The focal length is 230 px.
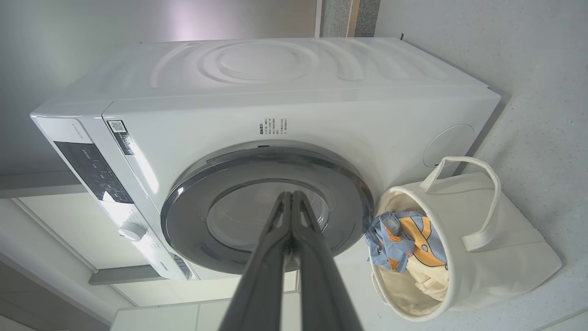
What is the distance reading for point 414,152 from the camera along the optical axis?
46.8cm

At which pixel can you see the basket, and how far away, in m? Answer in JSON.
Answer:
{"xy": [500, 243], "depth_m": 0.345}

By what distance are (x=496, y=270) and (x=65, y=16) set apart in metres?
1.591

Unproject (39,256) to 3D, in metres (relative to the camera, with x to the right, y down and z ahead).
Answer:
(-1.427, 0.514, 1.203)

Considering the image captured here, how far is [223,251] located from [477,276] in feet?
1.806

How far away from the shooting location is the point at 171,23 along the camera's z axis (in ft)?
3.293

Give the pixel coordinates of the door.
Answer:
(266, 206)

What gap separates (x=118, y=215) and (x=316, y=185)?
1.476ft

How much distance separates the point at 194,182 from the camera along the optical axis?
0.395 metres

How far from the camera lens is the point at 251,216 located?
58.9 cm

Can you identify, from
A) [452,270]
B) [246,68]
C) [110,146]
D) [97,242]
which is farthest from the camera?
[97,242]

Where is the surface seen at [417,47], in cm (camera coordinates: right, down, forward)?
(37.8, -35.6, 66.5)

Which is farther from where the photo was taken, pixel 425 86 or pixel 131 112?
pixel 425 86

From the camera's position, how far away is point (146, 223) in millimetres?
526

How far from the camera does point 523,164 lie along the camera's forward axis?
40.5 cm

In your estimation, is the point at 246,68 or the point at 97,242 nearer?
the point at 246,68

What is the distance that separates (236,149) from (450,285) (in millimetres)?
395

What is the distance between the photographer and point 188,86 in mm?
404

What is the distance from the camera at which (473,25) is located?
483mm
